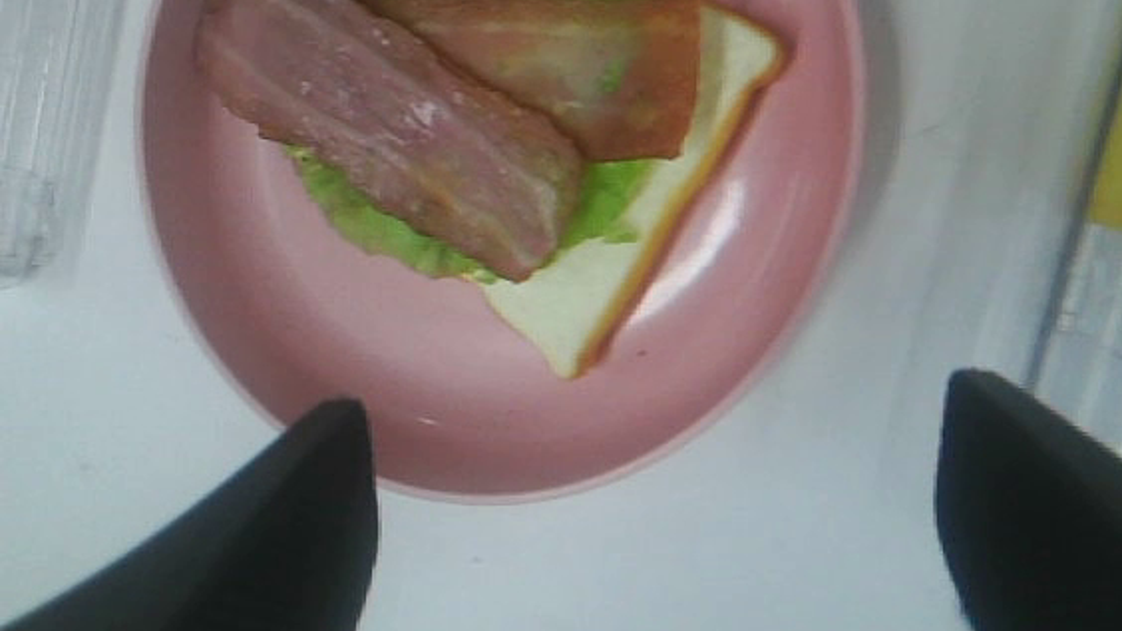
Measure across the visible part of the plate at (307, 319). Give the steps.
Actual span ~ 20.3 cm
Opposite edges: (140, 128), (860, 128)
Span in pixels = 860 - 140 = 720 px
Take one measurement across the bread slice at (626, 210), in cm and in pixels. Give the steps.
Actual span ~ 10.5 cm
Opposite edges: (527, 337), (767, 32)
Span in pixels = sqrt((767 - 527)**2 + (337 - 32)**2) = 388 px
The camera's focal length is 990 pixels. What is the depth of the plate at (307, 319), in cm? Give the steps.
Distance from the camera = focal length * actual span / span in pixels = 990 * 20.3 / 720 = 27.9 cm
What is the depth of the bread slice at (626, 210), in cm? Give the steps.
Distance from the camera = focal length * actual span / span in pixels = 990 * 10.5 / 388 = 26.8 cm
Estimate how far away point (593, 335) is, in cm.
27.2
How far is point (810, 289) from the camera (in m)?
0.248
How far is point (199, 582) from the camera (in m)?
0.079
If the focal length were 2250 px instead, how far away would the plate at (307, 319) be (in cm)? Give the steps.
Distance from the camera = focal length * actual span / span in pixels = 2250 * 20.3 / 720 = 63.4 cm
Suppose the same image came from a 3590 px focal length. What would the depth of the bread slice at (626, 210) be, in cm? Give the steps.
Distance from the camera = focal length * actual span / span in pixels = 3590 * 10.5 / 388 = 97.2 cm
